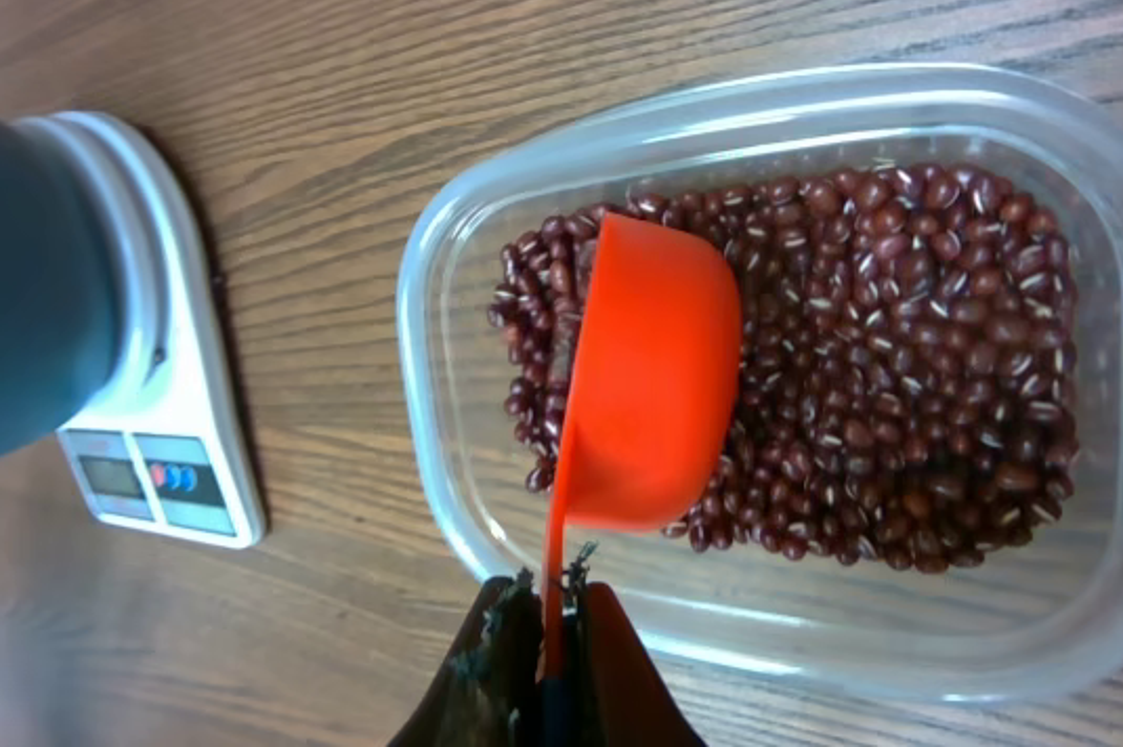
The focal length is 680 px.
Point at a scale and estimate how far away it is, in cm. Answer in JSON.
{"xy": [152, 439], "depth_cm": 34.5}
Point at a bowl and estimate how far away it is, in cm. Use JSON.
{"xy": [1010, 630], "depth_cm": 18.4}
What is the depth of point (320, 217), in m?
0.28
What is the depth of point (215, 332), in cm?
31.9
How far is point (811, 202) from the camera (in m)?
0.15
